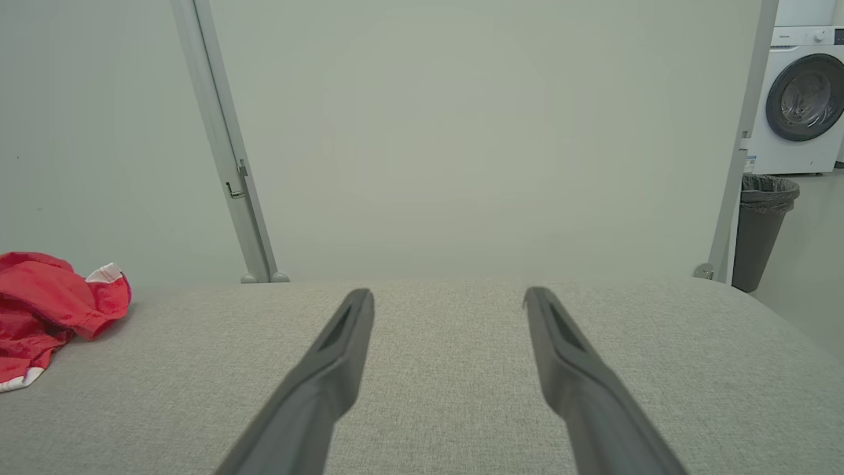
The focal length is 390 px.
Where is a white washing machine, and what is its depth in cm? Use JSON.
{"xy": [805, 101], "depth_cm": 190.6}
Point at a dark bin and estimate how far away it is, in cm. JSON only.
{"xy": [766, 222], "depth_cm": 96.3}
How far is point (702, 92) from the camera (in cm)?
62.1
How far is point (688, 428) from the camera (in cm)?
24.6
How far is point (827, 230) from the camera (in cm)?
146.0
